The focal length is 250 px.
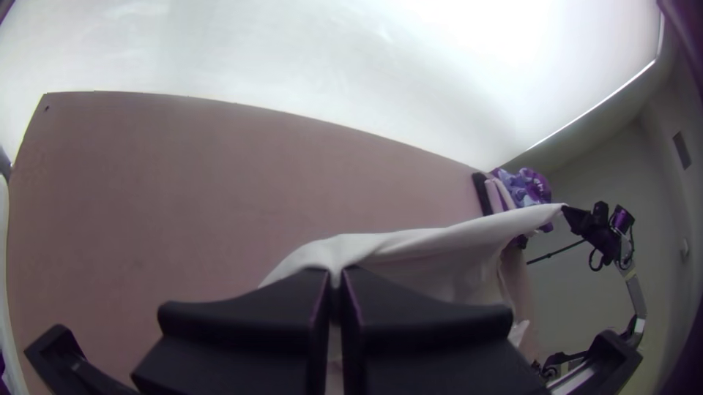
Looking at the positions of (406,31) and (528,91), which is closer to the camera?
(406,31)

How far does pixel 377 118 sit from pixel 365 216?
0.992 feet

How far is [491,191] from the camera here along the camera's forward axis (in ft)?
1.894

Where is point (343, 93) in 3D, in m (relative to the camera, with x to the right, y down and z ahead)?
(0.019, -0.208, 0.452)

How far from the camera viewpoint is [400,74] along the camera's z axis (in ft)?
1.414

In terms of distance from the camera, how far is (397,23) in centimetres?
32.1

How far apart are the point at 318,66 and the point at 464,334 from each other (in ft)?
1.417

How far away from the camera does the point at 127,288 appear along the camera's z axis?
14.7cm

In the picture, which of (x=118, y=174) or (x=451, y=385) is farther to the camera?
(x=118, y=174)

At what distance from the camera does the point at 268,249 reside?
0.238m

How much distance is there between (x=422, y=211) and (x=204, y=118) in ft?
1.162

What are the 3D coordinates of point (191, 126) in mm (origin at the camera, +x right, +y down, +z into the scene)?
(-157, -84, 238)

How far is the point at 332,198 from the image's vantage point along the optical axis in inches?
12.18

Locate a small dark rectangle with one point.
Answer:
(682, 150)

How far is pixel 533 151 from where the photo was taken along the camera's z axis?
0.958m

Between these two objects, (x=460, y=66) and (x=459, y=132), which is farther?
(x=459, y=132)

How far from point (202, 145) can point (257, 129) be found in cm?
7.4

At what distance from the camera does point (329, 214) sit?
0.297m
